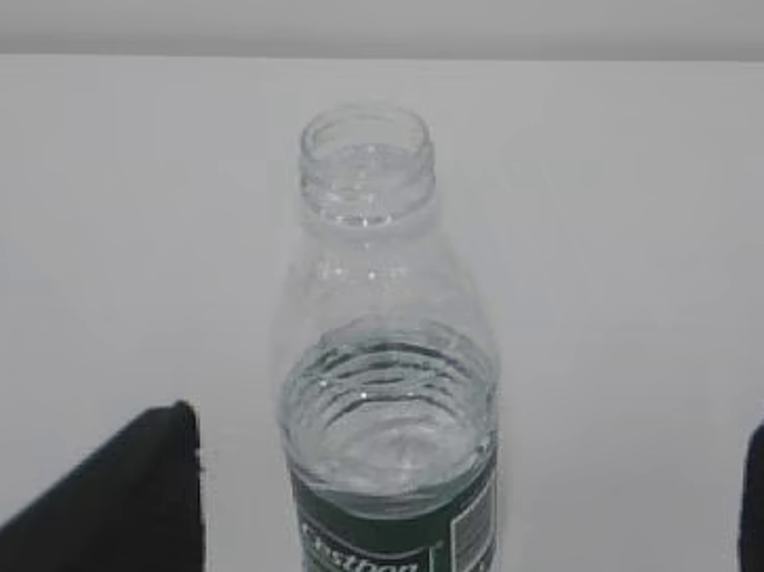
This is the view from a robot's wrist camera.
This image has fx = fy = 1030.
Whether the bottle located at (390,406) is to the gripper's right. Yes or no? Answer: no
How far forward must the end effector still travel before its fingertips draw level with the bottle located at (390,406)? Answer: approx. 4.3 inches
